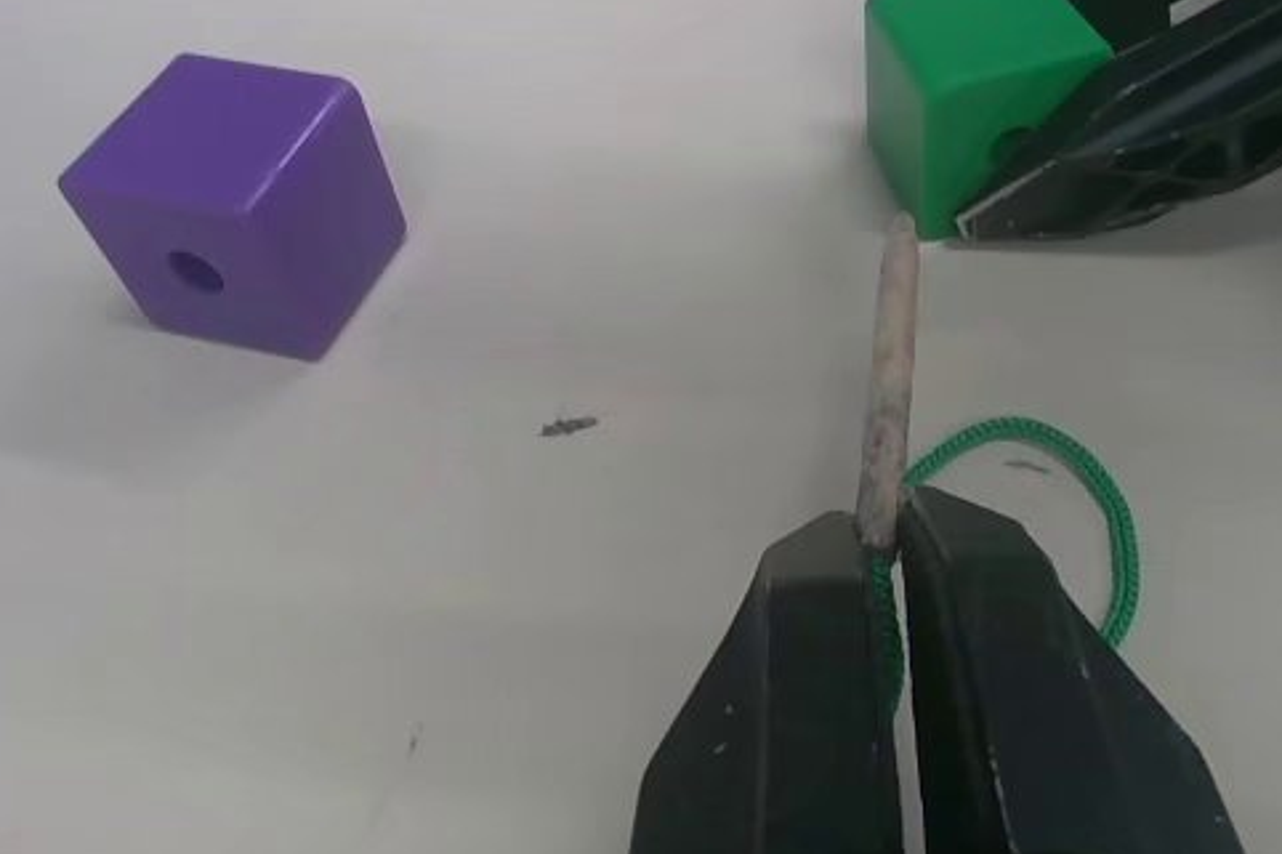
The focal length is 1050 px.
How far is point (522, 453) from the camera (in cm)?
14.7
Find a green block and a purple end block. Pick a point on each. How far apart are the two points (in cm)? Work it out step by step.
Green block: at (974, 51), depth ≈ 15.2 cm
Purple end block: at (235, 192), depth ≈ 13.8 cm
Difference in the image plane ≈ 10.3 cm
Depth difference = 15.2 − 13.8 = 1.4 cm
Total distance = √(difference in the image plane² + depth difference²) = √(10.3² + 1.4²) = 10.4 cm
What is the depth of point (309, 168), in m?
0.147
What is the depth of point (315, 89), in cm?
15.2
